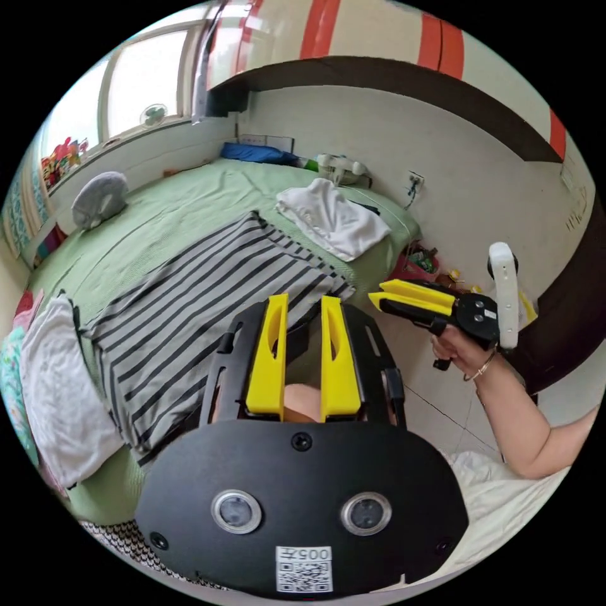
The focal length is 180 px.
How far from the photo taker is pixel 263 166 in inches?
34.28

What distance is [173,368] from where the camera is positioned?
227 millimetres

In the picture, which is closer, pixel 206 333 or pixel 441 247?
pixel 206 333

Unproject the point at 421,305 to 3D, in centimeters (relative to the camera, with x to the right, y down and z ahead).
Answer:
(13.6, -0.1, 18.1)

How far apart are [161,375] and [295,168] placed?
3.699ft

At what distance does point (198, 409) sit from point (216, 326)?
0.14m

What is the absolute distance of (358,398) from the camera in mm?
65

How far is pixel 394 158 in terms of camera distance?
65.8cm

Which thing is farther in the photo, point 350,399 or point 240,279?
point 240,279

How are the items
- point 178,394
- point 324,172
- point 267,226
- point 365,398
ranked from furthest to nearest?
point 324,172 → point 267,226 → point 178,394 → point 365,398

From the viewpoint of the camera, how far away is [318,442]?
0.05m

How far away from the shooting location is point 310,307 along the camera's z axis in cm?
31.2

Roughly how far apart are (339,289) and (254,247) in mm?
198

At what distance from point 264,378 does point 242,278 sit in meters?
0.29

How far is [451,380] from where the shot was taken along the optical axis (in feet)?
2.40

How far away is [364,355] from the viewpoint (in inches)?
3.17

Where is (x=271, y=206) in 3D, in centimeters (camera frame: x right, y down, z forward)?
(-11.1, -32.5, 51.8)

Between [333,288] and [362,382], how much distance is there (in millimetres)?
294

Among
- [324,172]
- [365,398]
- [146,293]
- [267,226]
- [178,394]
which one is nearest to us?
[365,398]

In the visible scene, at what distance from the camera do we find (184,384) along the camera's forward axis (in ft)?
0.72

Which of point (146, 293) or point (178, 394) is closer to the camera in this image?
point (178, 394)

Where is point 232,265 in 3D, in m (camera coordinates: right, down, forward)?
(-0.144, -0.081, 0.328)

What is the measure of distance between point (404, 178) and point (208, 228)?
0.94 meters
